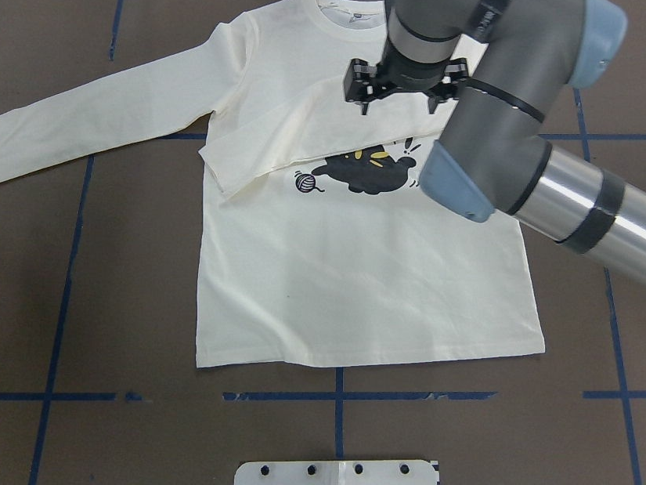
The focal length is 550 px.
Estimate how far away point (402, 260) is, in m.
0.821
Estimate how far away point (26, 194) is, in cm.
85.7
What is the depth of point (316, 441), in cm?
73.6
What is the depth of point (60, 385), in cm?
76.0
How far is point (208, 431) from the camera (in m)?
0.737
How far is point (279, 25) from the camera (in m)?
0.974
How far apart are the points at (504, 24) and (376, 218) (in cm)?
43.5
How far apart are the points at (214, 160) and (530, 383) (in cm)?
58.0
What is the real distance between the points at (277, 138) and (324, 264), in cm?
21.7
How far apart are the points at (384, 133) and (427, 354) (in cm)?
35.4
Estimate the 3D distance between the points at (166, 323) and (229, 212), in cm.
18.5
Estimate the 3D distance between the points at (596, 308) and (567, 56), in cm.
47.2
